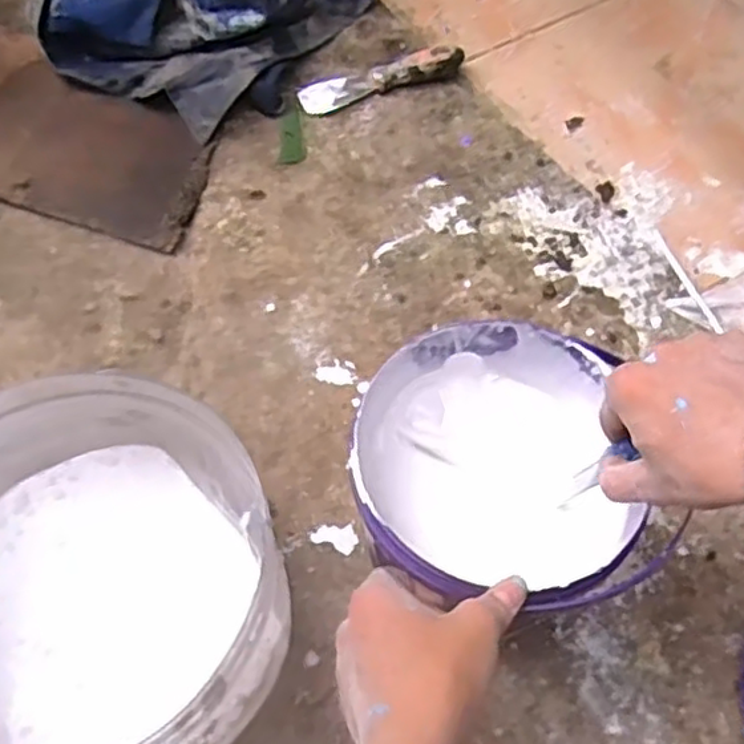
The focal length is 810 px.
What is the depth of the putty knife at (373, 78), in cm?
92.2
